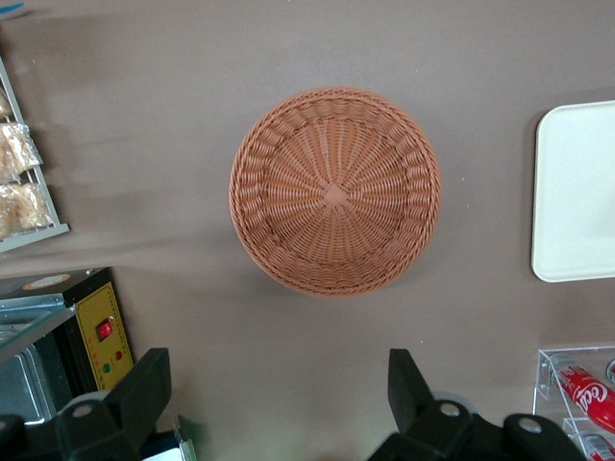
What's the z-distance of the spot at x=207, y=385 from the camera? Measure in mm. Roughly 659 mm from the viewpoint.
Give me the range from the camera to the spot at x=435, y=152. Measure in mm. Roughly 553 mm.
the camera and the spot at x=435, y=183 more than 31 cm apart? yes
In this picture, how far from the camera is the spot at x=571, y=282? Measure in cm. 59.3 cm.
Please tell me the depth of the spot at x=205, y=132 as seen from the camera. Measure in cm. 55.7 cm, roughly.
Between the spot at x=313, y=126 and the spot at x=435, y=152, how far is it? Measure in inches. roughly 7.3 in
